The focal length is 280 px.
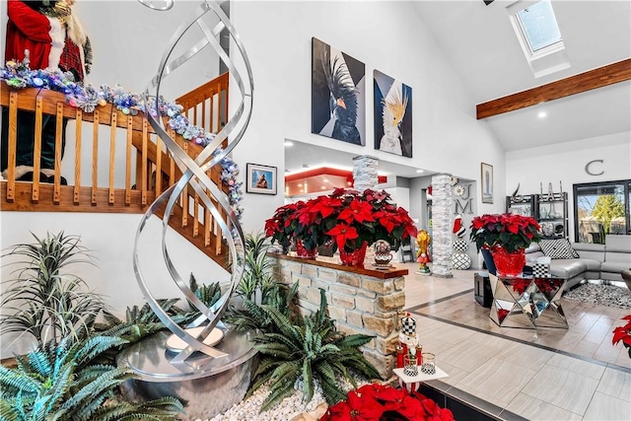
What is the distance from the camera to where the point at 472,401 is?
5.46ft

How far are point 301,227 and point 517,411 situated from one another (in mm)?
1663

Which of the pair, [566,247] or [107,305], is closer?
[107,305]

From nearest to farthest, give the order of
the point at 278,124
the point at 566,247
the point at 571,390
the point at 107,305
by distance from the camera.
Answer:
1. the point at 571,390
2. the point at 107,305
3. the point at 278,124
4. the point at 566,247

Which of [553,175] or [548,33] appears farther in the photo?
[553,175]

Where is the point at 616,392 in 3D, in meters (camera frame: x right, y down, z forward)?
(1.89, 1.14, 1.78)

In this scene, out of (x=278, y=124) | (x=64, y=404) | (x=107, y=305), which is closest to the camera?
(x=64, y=404)

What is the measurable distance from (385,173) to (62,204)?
550cm

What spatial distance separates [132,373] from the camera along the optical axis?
4.72ft

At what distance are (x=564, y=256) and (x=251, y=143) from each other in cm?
610

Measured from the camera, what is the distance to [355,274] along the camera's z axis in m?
1.97

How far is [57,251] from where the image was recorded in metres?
1.86

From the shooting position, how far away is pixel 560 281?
277 cm

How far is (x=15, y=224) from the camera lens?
6.30ft

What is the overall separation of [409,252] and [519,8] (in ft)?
18.7

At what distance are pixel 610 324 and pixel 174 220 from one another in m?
4.55

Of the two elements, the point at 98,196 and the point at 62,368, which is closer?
the point at 62,368

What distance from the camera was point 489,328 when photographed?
2.84 metres

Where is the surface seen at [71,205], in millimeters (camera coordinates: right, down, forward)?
(-1829, -37, 2129)

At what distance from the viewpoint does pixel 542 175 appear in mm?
7391

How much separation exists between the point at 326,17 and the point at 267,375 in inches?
179

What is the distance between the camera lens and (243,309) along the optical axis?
2.62 m

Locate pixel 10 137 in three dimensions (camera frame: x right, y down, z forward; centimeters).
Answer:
(-212, -51, 197)
